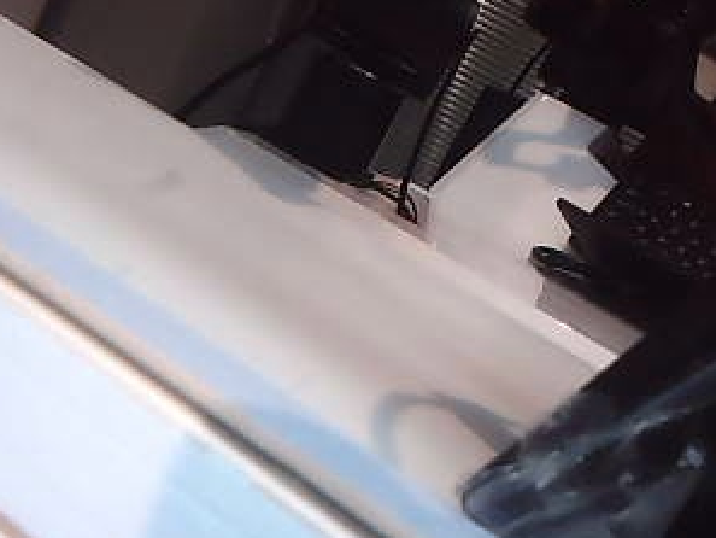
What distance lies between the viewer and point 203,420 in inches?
4.09

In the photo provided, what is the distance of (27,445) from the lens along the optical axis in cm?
10.9

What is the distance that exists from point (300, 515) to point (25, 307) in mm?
36

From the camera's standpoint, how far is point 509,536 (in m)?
0.10

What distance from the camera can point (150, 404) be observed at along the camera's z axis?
105 mm

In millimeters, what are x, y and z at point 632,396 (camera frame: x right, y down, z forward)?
(23, 11, 93)

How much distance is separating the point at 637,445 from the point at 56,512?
0.185ft

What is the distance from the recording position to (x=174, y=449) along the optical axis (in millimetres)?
104

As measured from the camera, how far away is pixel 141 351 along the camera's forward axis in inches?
4.28

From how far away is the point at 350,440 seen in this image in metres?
0.11

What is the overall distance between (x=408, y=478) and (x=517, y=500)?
1.1 centimetres

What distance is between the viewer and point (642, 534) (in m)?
0.09

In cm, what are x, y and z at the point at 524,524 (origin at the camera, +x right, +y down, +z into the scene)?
(1.5, 2.4, 10.0)
